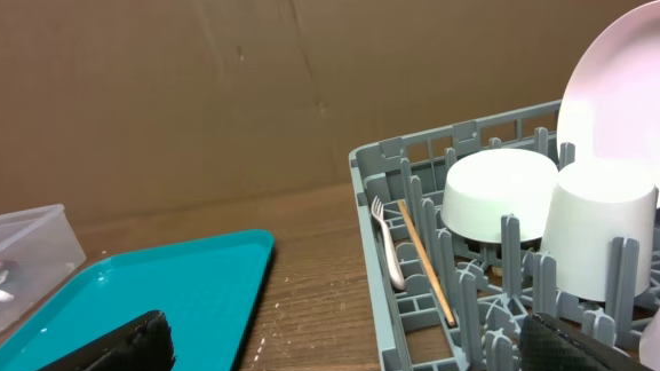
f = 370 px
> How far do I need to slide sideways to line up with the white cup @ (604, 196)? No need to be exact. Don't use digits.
Right: one hundred seventy-one millimetres.
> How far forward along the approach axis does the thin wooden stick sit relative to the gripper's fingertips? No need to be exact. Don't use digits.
Three hundred seventy-one millimetres.
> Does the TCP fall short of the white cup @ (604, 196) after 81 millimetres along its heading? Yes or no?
Yes.
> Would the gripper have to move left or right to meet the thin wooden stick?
Right.
